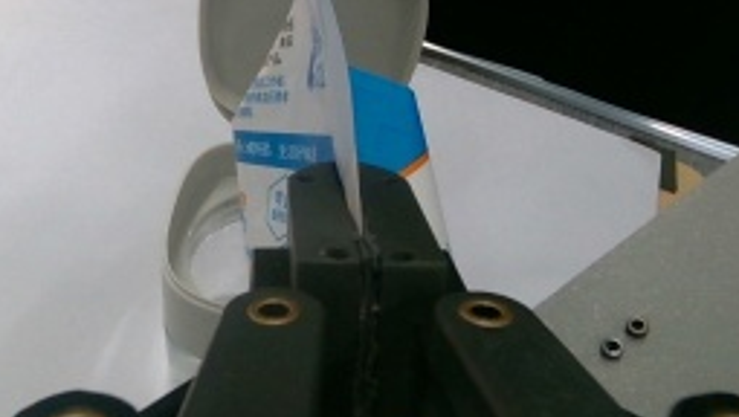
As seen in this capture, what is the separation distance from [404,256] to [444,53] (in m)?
1.375

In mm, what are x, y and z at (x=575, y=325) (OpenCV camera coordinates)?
(44, 26, 141)

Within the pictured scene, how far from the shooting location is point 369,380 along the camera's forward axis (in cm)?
8.9

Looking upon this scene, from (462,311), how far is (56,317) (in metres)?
0.256

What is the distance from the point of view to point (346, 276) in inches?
3.39

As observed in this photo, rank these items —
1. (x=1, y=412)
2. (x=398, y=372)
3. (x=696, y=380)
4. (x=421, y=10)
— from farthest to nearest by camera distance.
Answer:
(x=1, y=412)
(x=421, y=10)
(x=696, y=380)
(x=398, y=372)

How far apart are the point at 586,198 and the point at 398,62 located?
23.1cm

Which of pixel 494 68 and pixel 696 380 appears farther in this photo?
pixel 494 68

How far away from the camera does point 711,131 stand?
4.762 ft

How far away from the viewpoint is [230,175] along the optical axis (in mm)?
237

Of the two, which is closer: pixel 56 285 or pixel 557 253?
pixel 56 285

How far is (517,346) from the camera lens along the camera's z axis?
2.92 inches

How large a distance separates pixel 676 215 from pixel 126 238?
0.257 metres

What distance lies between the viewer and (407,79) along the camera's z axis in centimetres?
22.6

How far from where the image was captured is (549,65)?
139.1cm

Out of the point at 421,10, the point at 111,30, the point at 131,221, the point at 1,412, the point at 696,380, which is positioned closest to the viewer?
the point at 696,380

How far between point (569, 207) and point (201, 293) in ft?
0.914

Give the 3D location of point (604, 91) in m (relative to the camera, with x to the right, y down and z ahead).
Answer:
(0.495, -0.249, 1.414)

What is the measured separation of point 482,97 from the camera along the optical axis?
45.9cm

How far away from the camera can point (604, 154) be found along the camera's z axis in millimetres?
444

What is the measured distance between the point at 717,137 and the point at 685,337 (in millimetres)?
1501

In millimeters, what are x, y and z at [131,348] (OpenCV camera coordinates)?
(-109, 65, 277)

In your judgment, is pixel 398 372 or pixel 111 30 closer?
pixel 398 372
